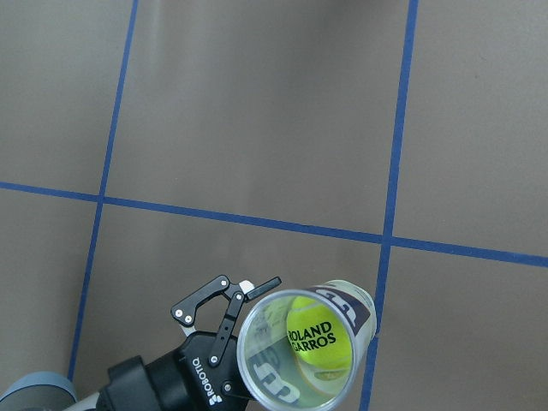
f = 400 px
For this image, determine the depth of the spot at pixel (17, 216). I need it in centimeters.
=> roughly 62.2 cm
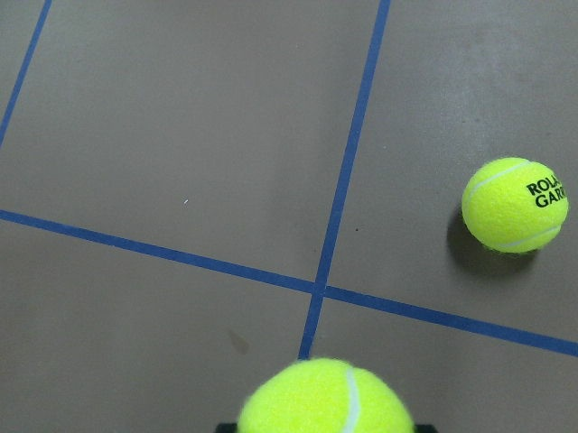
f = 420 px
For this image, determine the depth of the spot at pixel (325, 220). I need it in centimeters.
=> roughly 37.0 cm
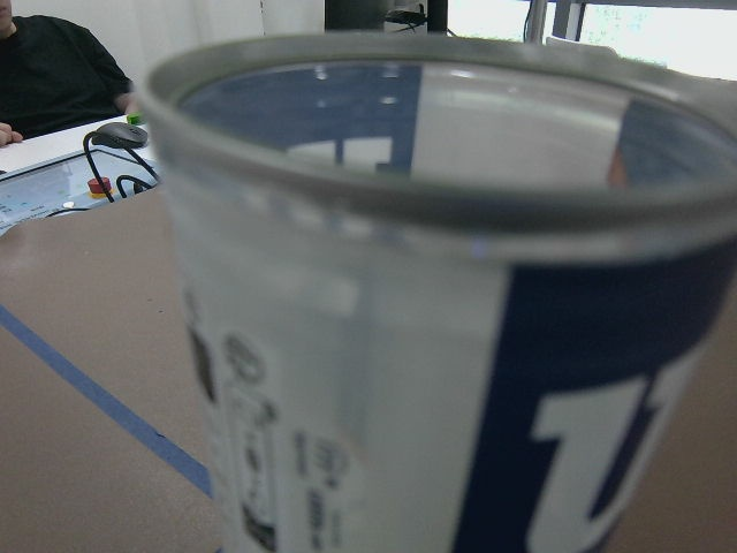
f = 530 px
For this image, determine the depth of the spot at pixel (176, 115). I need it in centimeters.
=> roughly 13.7 cm
